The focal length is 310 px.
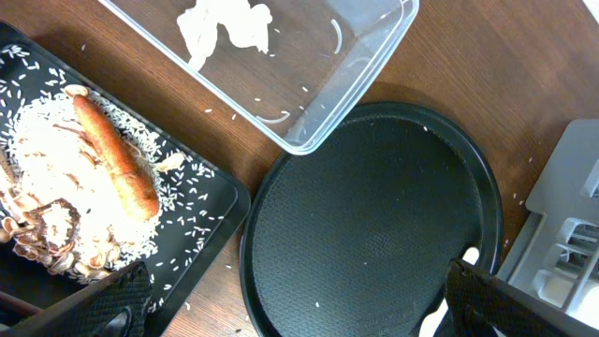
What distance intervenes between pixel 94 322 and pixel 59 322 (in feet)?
0.036

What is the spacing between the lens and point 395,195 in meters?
0.389

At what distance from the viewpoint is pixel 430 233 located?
0.409m

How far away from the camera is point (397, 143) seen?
1.256ft

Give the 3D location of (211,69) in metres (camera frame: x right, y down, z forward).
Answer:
(-0.092, -0.103, 0.314)

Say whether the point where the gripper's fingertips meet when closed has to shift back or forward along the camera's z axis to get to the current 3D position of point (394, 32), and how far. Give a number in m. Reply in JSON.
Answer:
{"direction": "forward", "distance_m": 0.175}

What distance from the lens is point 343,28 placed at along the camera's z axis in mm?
351

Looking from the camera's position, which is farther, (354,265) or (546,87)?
(546,87)

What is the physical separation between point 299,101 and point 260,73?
0.053 meters

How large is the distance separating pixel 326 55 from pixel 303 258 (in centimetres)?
23.9

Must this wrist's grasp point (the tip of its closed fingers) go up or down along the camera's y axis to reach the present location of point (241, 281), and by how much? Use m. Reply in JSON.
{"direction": "down", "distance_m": 0.089}

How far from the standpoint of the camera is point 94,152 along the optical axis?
279 millimetres

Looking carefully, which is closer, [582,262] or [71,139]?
[71,139]

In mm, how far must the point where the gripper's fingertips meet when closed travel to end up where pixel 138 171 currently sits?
245

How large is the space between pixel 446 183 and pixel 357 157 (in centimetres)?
13.9

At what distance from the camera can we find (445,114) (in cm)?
40.4

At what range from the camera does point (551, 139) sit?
0.463m

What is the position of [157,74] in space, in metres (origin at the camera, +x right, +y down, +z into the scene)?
(-0.143, -0.095, 0.303)

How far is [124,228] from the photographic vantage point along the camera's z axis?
301mm

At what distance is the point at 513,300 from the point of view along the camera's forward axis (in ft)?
0.220

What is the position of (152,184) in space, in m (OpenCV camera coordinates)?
(-0.144, 0.015, 0.294)

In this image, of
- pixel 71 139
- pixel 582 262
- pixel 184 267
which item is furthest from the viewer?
pixel 582 262

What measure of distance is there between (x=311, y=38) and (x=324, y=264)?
0.265 m

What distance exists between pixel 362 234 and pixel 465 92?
239mm

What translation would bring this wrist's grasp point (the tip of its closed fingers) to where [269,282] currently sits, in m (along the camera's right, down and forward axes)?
(-0.035, 0.098, 0.257)

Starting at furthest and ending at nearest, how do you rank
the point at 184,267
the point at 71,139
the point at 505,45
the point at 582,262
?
the point at 505,45 > the point at 582,262 > the point at 184,267 > the point at 71,139

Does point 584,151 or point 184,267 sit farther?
point 584,151
